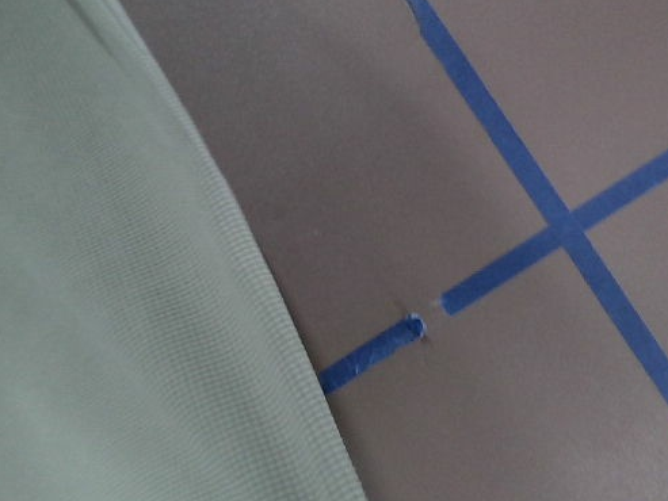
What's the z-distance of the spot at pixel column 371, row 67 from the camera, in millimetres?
271 mm
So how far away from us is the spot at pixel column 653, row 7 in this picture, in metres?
0.264 m
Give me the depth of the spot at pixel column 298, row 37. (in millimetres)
274 mm
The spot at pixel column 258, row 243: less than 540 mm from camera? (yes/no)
yes
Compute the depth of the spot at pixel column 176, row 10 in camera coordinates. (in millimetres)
278 mm
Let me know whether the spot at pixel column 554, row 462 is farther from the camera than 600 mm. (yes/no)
no
